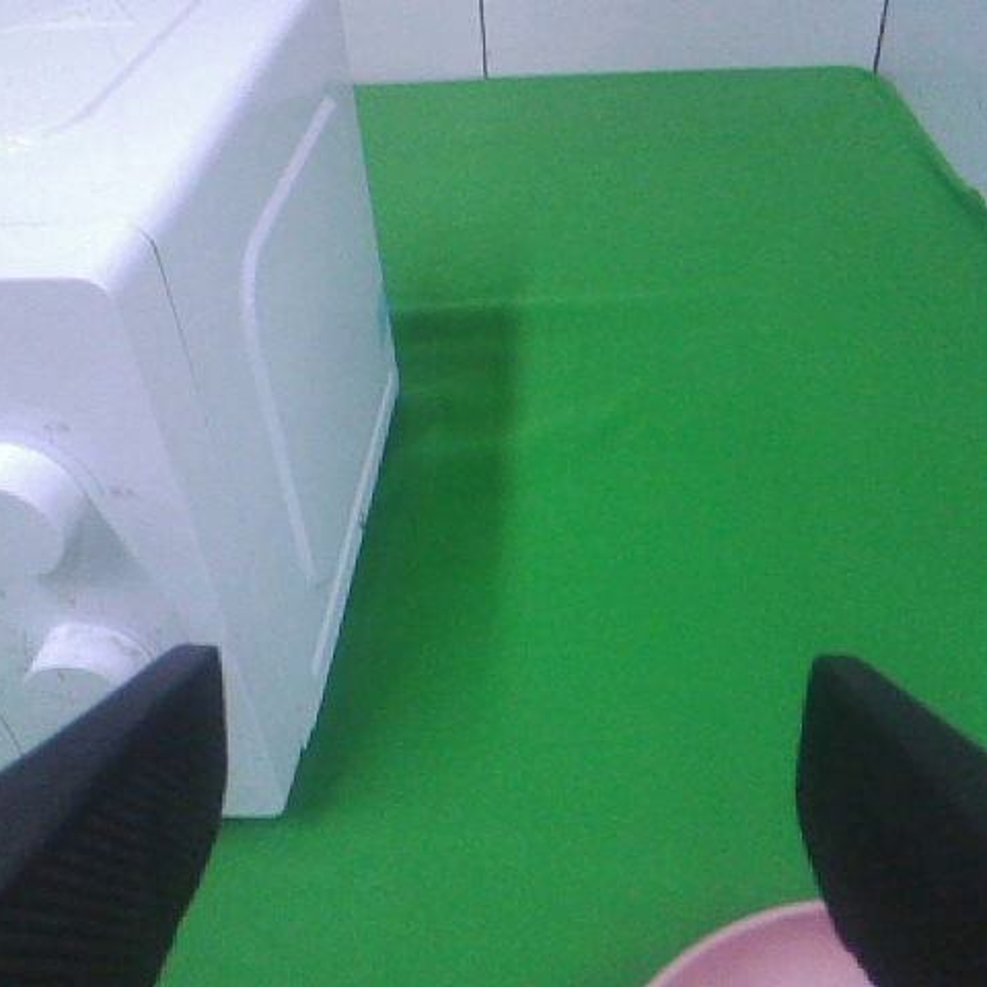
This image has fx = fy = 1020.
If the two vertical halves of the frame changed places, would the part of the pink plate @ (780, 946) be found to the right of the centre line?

no

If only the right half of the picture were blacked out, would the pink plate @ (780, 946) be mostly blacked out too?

yes

